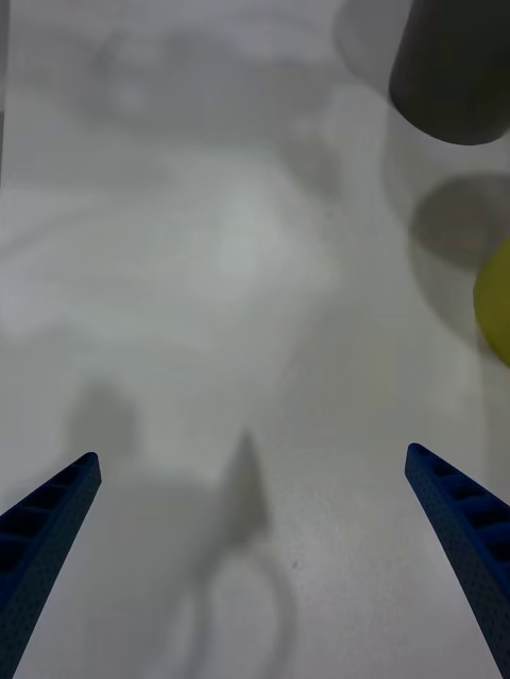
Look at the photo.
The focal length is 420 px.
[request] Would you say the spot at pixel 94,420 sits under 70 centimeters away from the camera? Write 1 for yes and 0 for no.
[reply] 1
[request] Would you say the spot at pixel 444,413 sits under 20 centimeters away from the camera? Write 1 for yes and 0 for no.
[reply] 0
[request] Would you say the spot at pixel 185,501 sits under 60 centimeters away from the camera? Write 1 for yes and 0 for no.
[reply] 1
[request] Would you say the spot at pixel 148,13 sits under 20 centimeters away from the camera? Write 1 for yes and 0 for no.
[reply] 0
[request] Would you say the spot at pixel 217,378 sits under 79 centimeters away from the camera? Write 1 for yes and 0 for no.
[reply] 1
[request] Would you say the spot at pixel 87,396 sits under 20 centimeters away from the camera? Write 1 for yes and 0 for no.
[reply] 0
